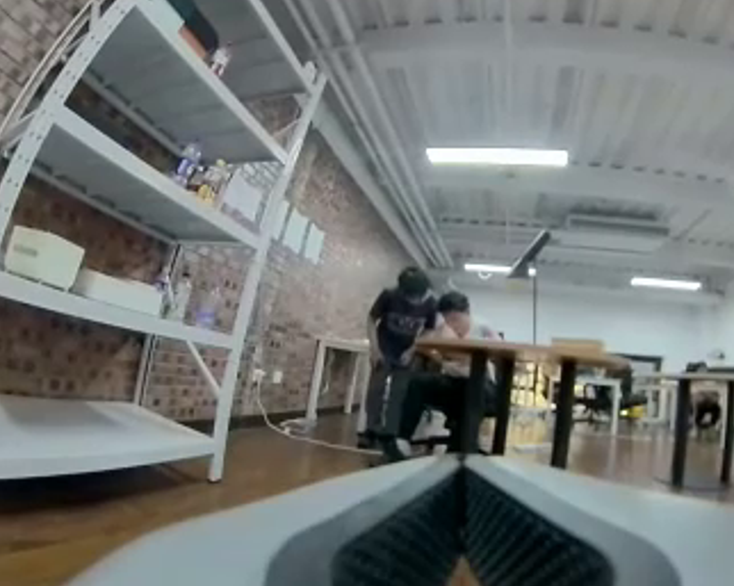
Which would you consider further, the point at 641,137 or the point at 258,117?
the point at 641,137

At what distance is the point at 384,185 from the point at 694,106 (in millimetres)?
3102

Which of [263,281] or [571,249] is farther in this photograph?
[571,249]

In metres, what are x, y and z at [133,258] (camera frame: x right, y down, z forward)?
(-1.055, -0.149, 1.460)

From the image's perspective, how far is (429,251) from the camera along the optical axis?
4795mm

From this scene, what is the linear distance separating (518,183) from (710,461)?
2989 millimetres

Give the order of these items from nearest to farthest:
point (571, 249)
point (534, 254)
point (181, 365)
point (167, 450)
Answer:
1. point (167, 450)
2. point (534, 254)
3. point (181, 365)
4. point (571, 249)

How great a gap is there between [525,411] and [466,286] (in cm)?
195.0

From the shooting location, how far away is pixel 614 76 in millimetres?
1878

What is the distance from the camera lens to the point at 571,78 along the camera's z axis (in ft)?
6.77

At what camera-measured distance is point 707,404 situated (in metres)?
2.76

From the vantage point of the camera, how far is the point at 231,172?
6.281 ft

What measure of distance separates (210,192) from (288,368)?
1.54m

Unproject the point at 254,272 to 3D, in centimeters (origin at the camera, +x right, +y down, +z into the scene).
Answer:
(-45.5, -8.1, 139.2)

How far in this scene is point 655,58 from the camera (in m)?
1.39

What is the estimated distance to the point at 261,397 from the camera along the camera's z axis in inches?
86.60

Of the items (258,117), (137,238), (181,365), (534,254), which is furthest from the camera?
(258,117)

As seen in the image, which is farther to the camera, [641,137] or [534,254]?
[641,137]

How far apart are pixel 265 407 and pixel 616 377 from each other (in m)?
3.84

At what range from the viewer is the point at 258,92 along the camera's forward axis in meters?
1.67

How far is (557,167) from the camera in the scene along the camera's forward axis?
9.909 ft

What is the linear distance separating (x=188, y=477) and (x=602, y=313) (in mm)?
4927

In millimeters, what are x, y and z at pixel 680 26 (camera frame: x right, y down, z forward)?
(1886, -1749, 1273)
